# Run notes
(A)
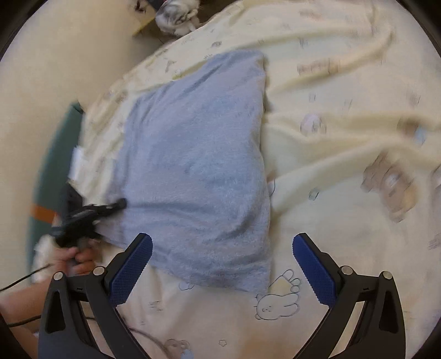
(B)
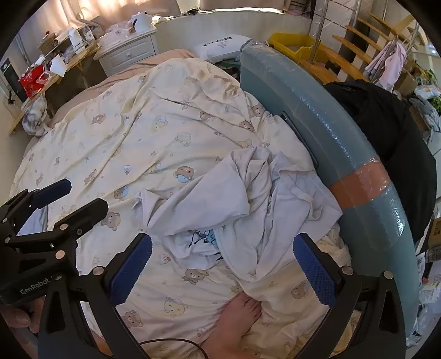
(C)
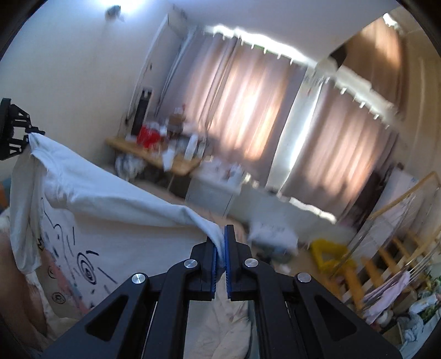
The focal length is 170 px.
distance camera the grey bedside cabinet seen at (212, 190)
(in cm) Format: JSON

{"answer_cm": 162.4}

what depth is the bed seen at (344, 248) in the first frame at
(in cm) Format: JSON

{"answer_cm": 11.2}

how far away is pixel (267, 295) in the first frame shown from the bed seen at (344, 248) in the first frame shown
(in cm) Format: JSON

{"answer_cm": 8.2}

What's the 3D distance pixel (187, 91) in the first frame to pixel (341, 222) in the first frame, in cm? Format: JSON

{"answer_cm": 30.6}

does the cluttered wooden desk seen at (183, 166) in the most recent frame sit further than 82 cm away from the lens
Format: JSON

{"answer": true}

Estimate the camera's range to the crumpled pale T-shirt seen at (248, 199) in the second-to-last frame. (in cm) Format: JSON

{"answer_cm": 38.0}

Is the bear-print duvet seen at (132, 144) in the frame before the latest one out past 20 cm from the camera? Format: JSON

{"answer": true}

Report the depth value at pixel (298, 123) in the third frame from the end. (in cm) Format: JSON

{"answer_cm": 16.8}

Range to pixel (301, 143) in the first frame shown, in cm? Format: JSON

{"answer_cm": 16.1}

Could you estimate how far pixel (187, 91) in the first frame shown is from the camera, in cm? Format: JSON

{"answer_cm": 27.7}

